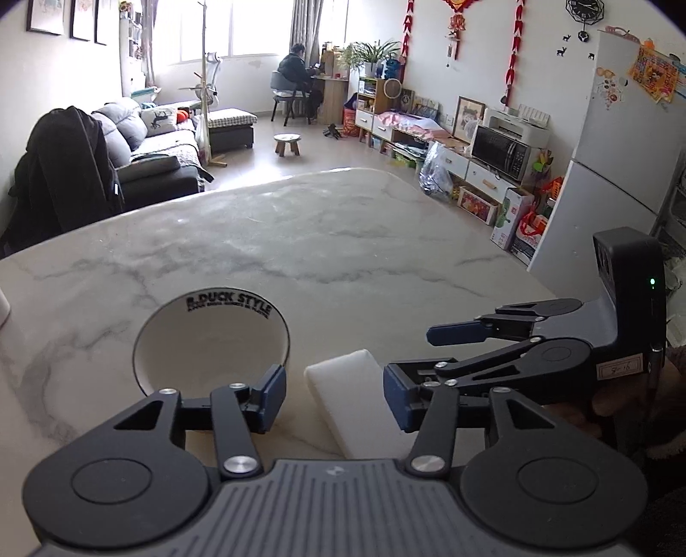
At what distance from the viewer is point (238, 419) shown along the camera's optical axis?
8.0 centimetres

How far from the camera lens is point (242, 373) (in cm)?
24.6

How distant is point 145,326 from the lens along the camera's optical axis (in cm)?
20.6

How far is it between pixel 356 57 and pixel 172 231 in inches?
144.33

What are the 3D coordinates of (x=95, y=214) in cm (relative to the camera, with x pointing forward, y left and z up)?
(74.4, 72.2, 24.4)

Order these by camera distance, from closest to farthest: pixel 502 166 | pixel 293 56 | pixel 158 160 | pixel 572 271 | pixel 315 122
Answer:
pixel 158 160
pixel 572 271
pixel 502 166
pixel 293 56
pixel 315 122

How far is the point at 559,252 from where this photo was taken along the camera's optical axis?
1394mm

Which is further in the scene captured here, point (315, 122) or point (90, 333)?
point (315, 122)

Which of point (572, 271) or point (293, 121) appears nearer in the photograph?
point (572, 271)

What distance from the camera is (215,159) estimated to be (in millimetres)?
2635

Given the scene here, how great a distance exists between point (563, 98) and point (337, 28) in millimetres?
3624

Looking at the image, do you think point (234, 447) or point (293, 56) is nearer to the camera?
point (234, 447)

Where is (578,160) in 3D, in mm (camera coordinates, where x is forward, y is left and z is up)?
(1120, -1201, 662)

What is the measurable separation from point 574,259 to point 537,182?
697mm

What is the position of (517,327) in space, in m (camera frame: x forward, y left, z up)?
(0.214, -0.140, -0.024)

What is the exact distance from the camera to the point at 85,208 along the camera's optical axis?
2.366 feet

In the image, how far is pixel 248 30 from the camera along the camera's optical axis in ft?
10.812

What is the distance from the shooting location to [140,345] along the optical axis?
0.197m

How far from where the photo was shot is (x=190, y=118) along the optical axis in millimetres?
2752

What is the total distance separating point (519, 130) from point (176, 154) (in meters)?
2.249

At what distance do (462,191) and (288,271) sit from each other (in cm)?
223.6

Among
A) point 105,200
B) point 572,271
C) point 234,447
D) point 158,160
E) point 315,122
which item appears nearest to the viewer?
point 234,447

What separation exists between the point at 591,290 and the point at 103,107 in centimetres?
355.4
